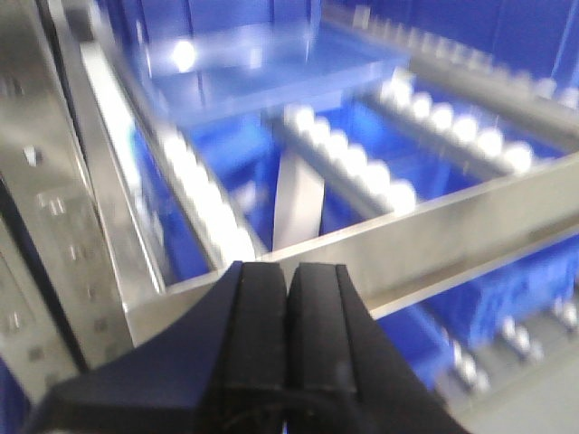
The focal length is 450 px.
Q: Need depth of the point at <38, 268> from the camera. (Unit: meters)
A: approx. 0.365 meters
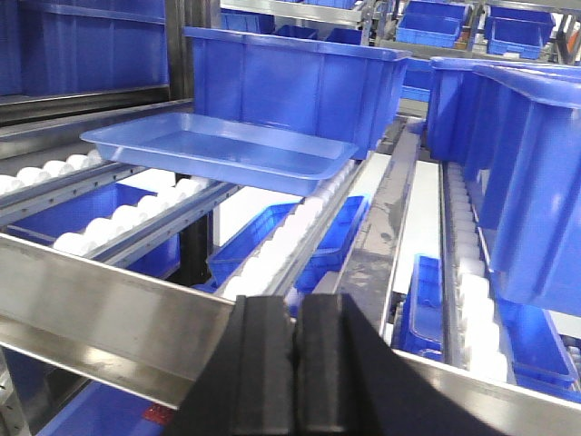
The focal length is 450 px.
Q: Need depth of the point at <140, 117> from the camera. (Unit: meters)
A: approx. 0.698 meters
